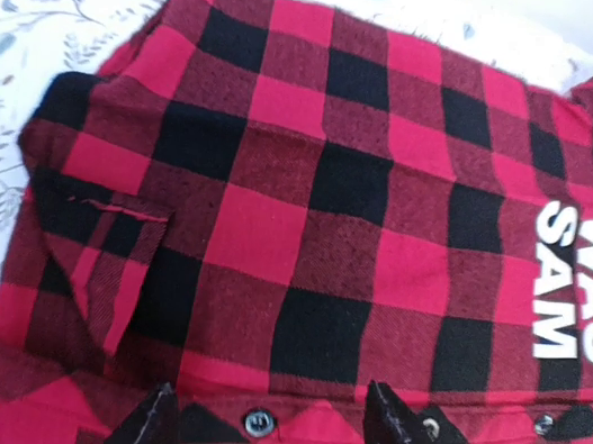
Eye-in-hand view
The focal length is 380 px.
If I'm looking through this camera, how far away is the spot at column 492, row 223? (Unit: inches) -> 8.2 inches.
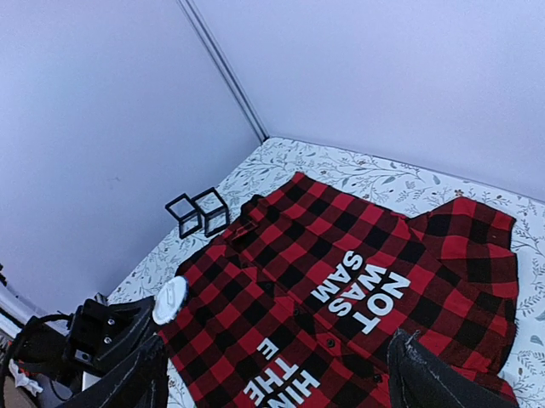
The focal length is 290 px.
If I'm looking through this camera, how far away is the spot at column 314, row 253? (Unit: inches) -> 20.4 inches.
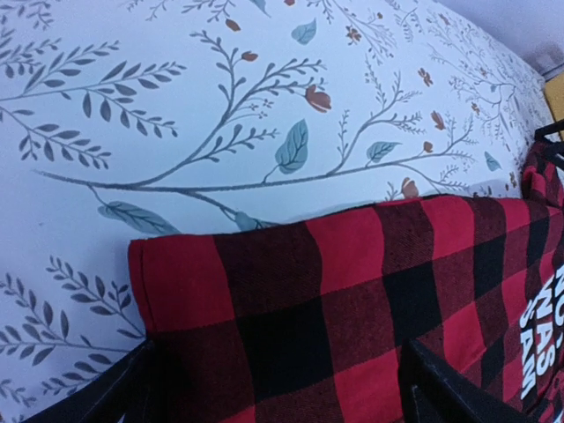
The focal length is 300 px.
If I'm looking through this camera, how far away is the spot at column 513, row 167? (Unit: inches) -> 9.5 inches.
